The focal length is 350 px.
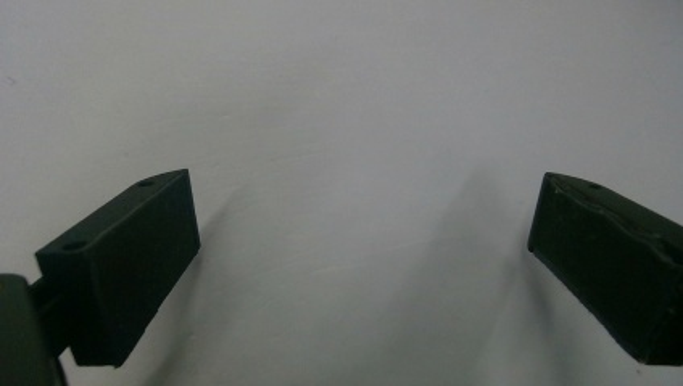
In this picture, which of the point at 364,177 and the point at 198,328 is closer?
the point at 198,328

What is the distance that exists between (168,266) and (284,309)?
3.4 cm

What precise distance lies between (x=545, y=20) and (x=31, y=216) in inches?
8.01

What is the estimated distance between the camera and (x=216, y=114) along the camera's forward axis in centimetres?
12.3

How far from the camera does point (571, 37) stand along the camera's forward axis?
146 millimetres

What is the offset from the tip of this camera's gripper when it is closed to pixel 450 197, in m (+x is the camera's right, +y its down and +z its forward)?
(0.025, -0.001, 0.002)

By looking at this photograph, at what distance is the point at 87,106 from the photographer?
0.12 m

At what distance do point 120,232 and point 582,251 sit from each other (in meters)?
0.09

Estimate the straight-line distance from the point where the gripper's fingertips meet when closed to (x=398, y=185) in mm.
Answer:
10

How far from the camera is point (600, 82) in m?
0.14

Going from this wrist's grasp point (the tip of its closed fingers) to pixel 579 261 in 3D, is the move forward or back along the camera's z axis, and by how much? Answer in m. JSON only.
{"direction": "back", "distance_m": 0.035}

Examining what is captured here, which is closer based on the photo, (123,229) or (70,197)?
(123,229)

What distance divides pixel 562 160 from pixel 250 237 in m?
0.11

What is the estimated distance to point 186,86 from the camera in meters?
0.13

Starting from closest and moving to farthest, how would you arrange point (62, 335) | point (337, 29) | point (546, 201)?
point (62, 335) → point (546, 201) → point (337, 29)

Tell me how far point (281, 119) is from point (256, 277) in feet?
0.18

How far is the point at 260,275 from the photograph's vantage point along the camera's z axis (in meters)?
0.10

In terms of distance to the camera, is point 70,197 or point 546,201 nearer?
point 546,201

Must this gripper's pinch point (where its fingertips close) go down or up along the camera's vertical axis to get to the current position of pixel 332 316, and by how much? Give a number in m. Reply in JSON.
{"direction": "down", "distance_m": 0.032}

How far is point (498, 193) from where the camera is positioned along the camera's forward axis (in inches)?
4.52

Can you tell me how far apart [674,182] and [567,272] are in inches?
3.03

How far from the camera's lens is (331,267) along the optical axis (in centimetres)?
10.2

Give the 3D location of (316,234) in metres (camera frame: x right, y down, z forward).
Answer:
(-0.008, 0.012, 0.106)

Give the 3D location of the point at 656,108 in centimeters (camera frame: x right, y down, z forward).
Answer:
(12.0, -3.2, 13.2)

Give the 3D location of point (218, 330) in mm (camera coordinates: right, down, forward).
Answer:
(-33, 37, 93)

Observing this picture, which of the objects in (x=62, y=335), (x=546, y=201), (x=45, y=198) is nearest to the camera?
(x=62, y=335)

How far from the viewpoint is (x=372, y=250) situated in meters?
0.10
